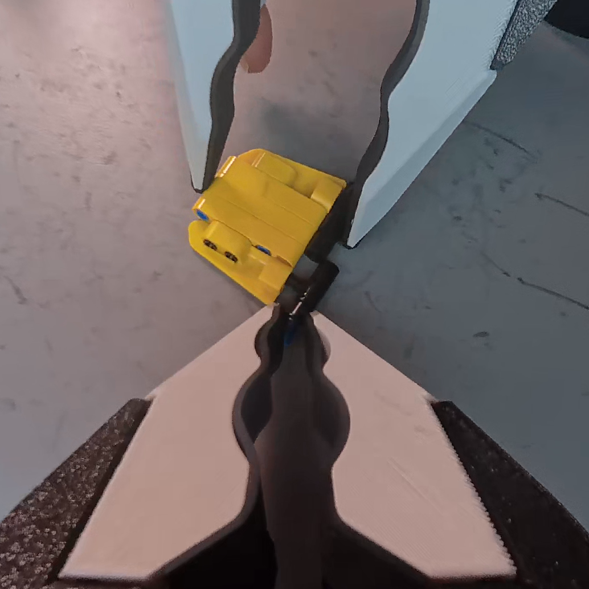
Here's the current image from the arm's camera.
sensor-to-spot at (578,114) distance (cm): 19.8
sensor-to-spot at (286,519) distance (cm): 13.2
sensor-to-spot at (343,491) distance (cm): 7.2
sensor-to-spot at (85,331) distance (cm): 14.8
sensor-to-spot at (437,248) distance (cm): 17.1
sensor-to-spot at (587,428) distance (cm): 15.2
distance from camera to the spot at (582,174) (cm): 18.8
